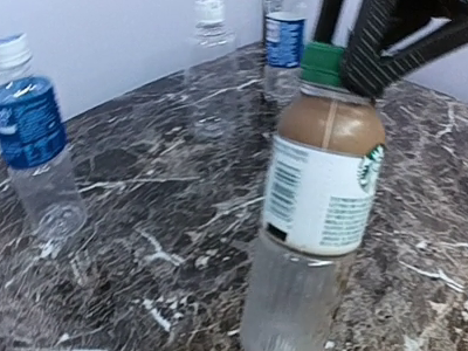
If the photo is trimmed a little at a time from the top, which of the barcode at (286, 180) or the green cap at (322, 57) gets cut off first? Answer: The green cap
Which of the green cap at (322, 57) or the barcode leaves more empty space between itself and the top of the image? Answer: The barcode
Which side edge of the image, right or left, would the green cap at (322, 57) reach if pushed sideways along the longest route out? Answer: Left
To put the green cap at (322, 57) dead centre, is aiming the camera a bit more to the left the correct fix? Answer: No
